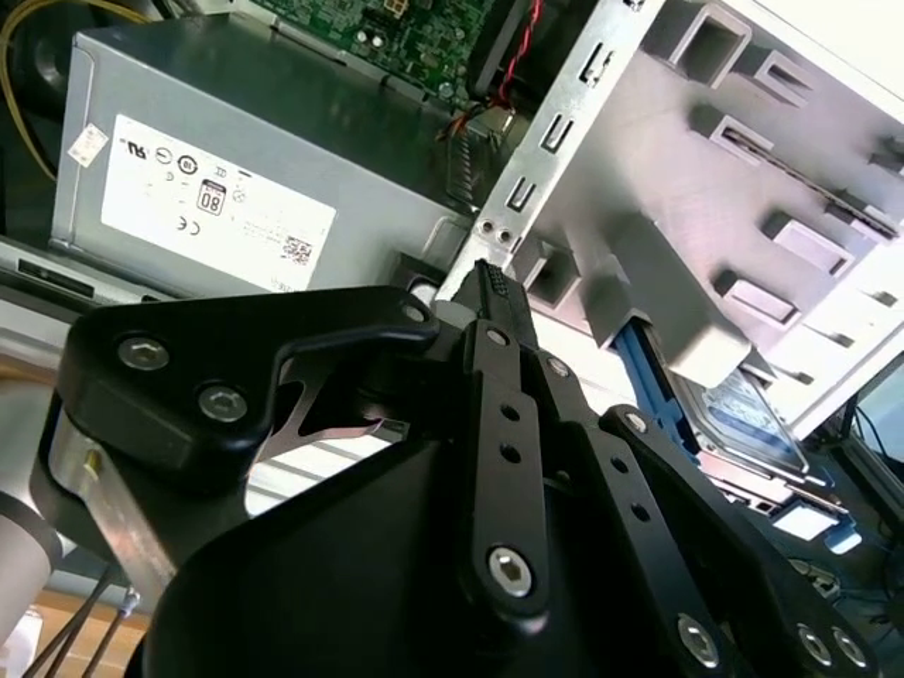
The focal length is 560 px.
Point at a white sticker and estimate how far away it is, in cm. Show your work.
Pixel: (174, 197)
Edge pixels: (109, 168), (319, 253)
Size in the image = sqrt((319 - 109)^2 + (253 - 168)^2) = 227 px
Physical size ≈ 7.7 cm
Depth = focal length * physical size / size in the image = 560 * 7.7 / 227 = 19.0 cm
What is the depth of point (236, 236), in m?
0.206
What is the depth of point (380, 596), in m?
0.064
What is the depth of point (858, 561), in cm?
179.3
